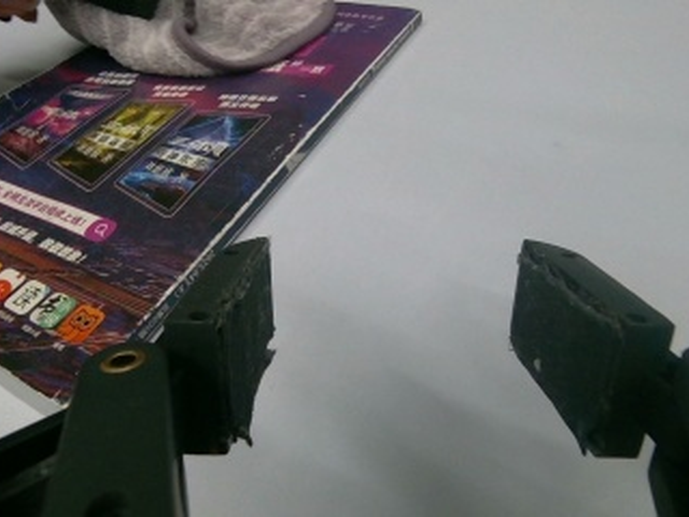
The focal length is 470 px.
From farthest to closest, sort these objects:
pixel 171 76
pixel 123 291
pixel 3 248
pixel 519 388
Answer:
pixel 171 76, pixel 3 248, pixel 123 291, pixel 519 388

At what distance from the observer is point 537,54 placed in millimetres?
232

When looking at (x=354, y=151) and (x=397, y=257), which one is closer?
(x=397, y=257)

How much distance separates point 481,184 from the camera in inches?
6.96

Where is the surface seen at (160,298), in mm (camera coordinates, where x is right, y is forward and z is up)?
(-60, 153, -13)

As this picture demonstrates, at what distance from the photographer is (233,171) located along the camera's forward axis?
7.58 inches

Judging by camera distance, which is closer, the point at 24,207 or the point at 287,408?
the point at 287,408

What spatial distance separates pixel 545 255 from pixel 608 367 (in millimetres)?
27

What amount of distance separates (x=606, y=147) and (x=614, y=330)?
0.455 feet

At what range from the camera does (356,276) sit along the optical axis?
0.511 ft

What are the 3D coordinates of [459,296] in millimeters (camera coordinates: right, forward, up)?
(36, 145, -12)

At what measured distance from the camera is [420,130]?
0.204 meters

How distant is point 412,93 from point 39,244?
172 millimetres

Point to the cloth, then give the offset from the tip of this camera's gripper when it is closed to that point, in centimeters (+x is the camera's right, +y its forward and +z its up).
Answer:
(190, 26), offset (-9.9, 15.6, 13.9)

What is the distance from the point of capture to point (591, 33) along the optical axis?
24.0 centimetres

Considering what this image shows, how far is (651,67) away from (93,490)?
260 millimetres

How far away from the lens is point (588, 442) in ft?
0.246

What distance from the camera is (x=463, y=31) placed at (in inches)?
10.22
